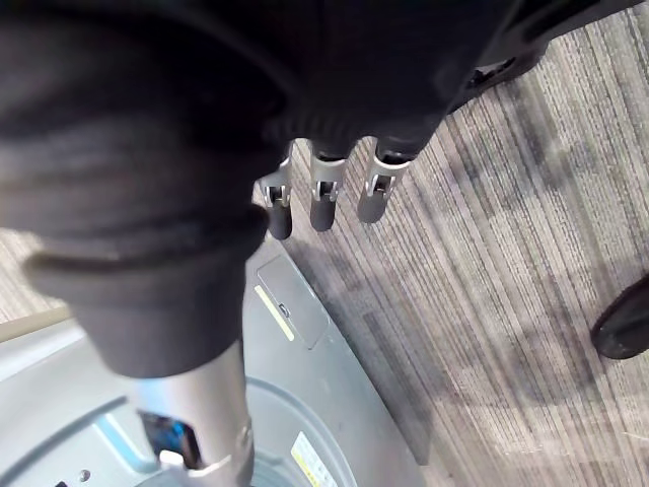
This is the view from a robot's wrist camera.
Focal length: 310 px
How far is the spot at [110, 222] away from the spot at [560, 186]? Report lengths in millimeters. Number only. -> 502
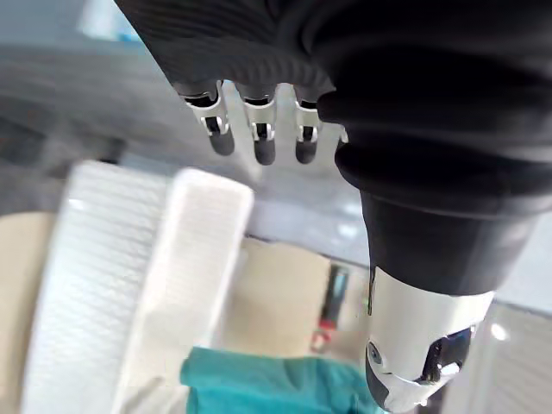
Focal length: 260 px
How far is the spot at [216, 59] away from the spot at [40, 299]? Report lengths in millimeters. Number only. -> 326
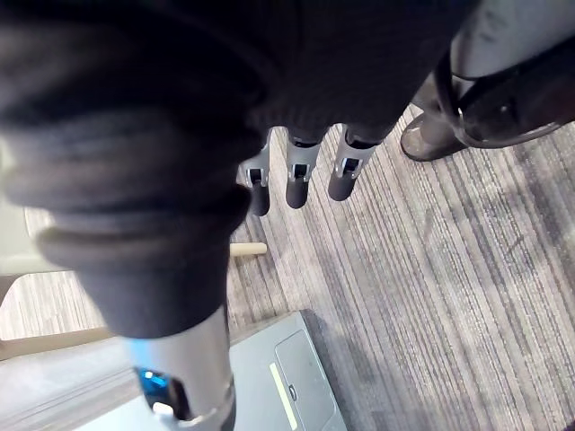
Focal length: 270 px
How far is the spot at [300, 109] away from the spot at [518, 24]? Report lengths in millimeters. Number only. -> 121
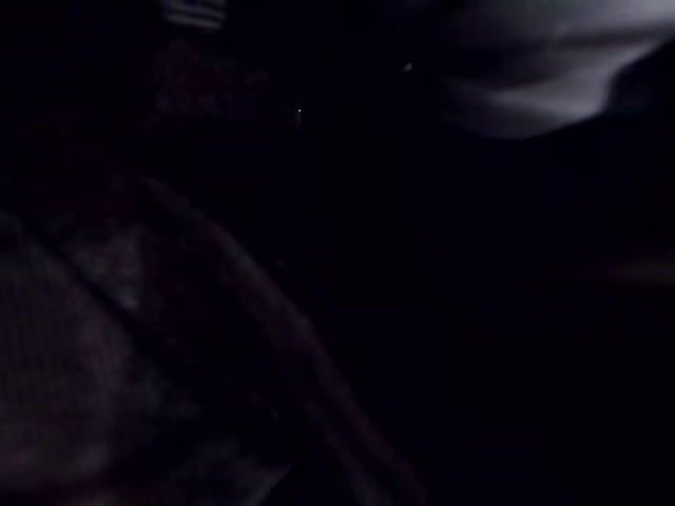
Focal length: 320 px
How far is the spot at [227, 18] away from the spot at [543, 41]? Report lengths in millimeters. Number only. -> 153
